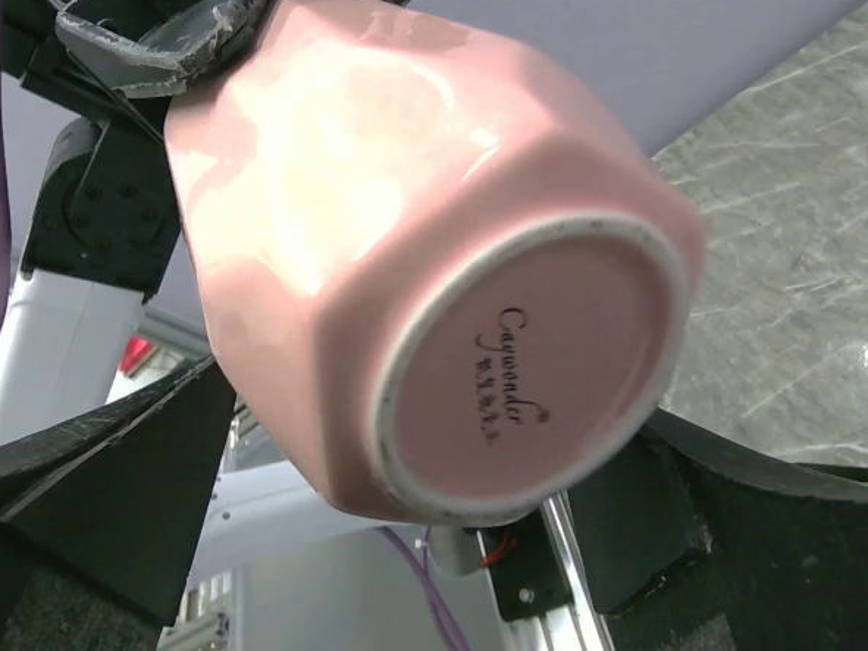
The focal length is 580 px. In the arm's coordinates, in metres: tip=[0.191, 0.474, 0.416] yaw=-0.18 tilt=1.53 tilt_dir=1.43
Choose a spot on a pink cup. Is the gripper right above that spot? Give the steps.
Pink cup: at (448, 265)
Going straight down, the gripper lands at: (798, 589)
Error right in the image ≈ 0.066 m, after correcting for the viewing angle (in raw pixels, the point is left of the landing spot)
Error up in the image ≈ -0.037 m, after correcting for the viewing angle (in raw pixels, the point is above the landing spot)
Image right, in the arm's axes = (cos(yaw), sin(yaw)) = (cos(-0.18), sin(-0.18)) = (0.984, -0.179)
Image up, in the arm's axes = (-sin(yaw), cos(yaw)) = (0.179, 0.984)
Move = error right * image right + error up * image up = 0.066 * (0.984, -0.179) + (-0.037) * (0.179, 0.984) = (0.058, -0.048) m
New position = tip + move = (0.191, 0.474) + (0.058, -0.048) = (0.249, 0.426) m
Distance to move = sqrt(0.058^2 + (-0.048)^2) = 0.075 m
Lined up (within 0.02 m)? 0.075 >= 0.02, so no
